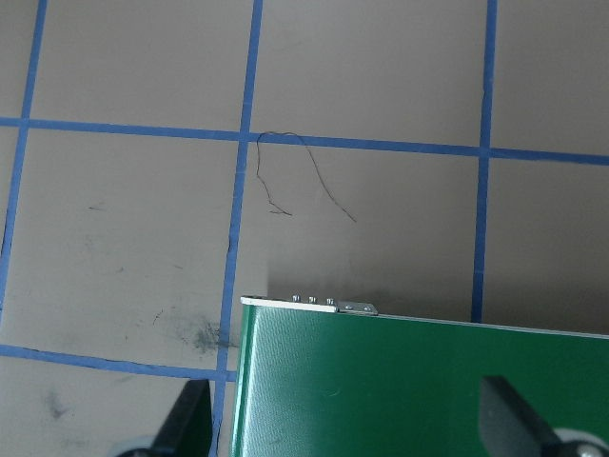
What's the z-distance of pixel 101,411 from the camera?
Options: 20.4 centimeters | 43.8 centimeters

43.8 centimeters

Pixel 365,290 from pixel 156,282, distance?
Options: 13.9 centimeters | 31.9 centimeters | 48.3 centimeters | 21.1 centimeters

21.1 centimeters

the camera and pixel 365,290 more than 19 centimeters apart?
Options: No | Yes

Yes

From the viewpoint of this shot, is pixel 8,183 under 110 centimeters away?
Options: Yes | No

Yes

